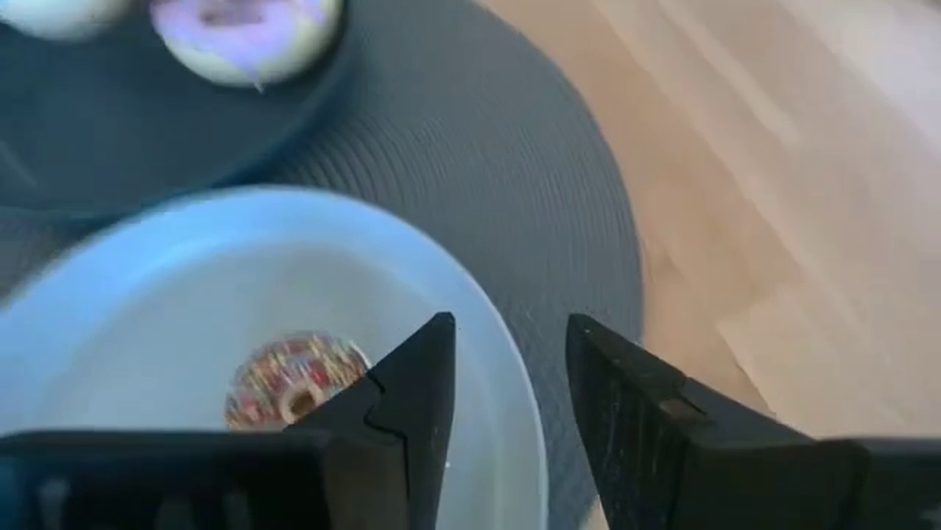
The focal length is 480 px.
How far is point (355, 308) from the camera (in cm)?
17.6
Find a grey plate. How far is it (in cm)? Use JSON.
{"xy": [147, 309], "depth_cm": 17.8}
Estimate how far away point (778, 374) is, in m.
0.169
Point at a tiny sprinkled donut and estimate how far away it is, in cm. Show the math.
Pixel: (302, 380)
Opposite edges: (225, 419), (345, 340)
Span in pixels = √((345 - 225)² + (419 - 340)²) = 144 px
Real span ≈ 4.3 cm
Distance from the camera = focal length · real span / span in pixels = 480 · 4.3 / 144 = 14.3 cm
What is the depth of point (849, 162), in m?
0.208
